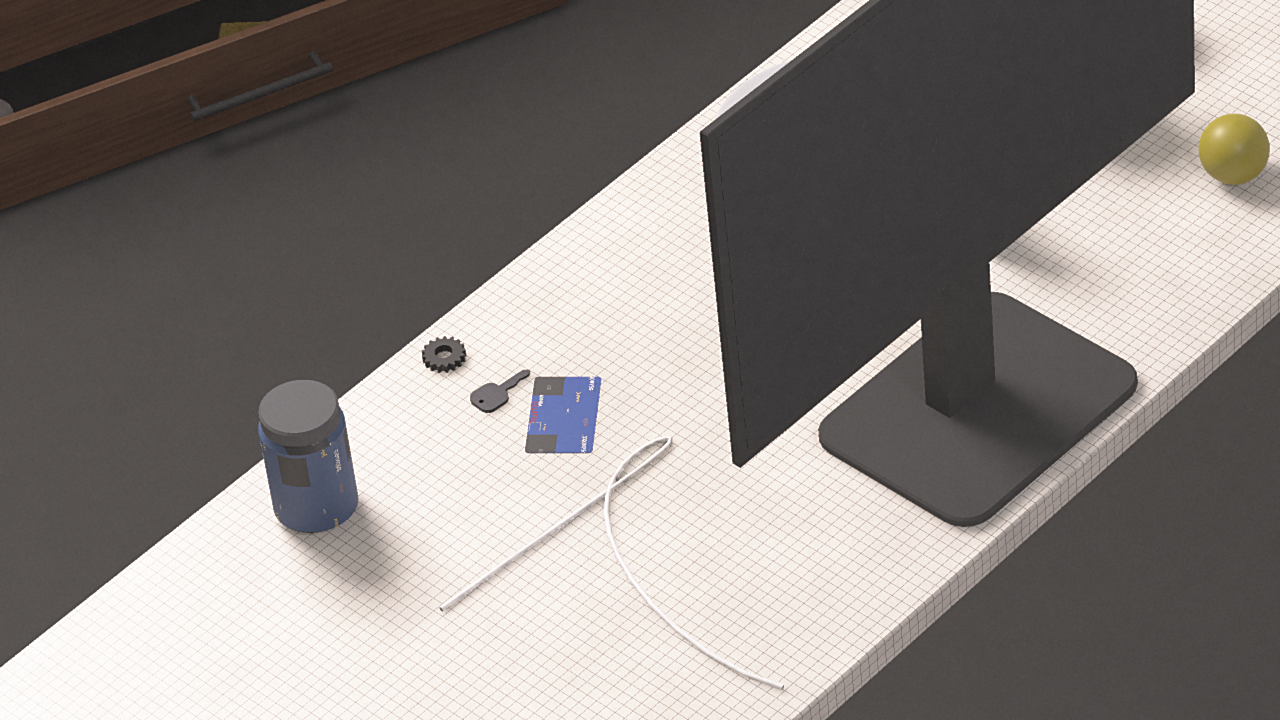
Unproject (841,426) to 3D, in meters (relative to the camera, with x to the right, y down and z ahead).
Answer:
(0.158, 0.052, 4.019)

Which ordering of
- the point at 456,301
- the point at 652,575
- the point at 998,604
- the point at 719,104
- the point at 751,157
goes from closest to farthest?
the point at 751,157 < the point at 652,575 < the point at 719,104 < the point at 998,604 < the point at 456,301

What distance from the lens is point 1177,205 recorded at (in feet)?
13.730

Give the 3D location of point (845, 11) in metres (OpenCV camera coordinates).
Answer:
(0.176, -0.299, 4.395)

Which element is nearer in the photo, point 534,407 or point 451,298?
point 534,407

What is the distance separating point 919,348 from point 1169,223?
25.1 centimetres

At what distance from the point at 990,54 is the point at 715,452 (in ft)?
1.394

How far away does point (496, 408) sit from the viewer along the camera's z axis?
4078 mm

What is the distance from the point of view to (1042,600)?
16.740 feet

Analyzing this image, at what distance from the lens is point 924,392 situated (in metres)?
4.039

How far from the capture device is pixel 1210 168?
4.173 meters

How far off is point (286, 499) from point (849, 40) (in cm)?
62.9

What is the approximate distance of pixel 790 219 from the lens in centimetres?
369.6

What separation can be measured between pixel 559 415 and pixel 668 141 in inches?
13.09

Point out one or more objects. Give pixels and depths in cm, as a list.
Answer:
- card (563, 414): 406.8 cm

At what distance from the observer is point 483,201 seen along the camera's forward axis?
5598 millimetres

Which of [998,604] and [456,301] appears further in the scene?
[456,301]

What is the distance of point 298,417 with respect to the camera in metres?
3.931
